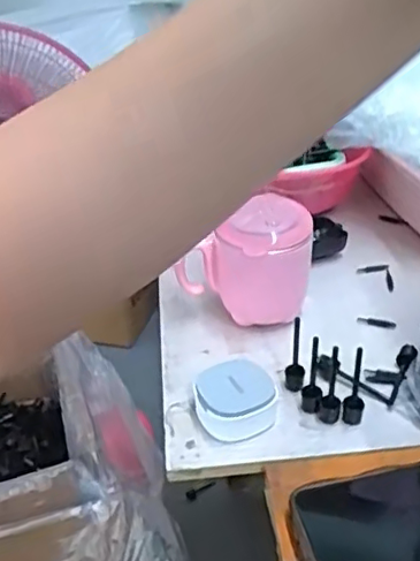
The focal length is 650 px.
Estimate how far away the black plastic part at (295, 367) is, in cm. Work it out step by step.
Endpoints: (295, 317), (295, 392)
True span ≈ 5.6 cm
Span in pixels = 392 - 317 = 75 px
Depth = focal length × true span / span in pixels = 650 × 5.6 / 75 = 48.5 cm
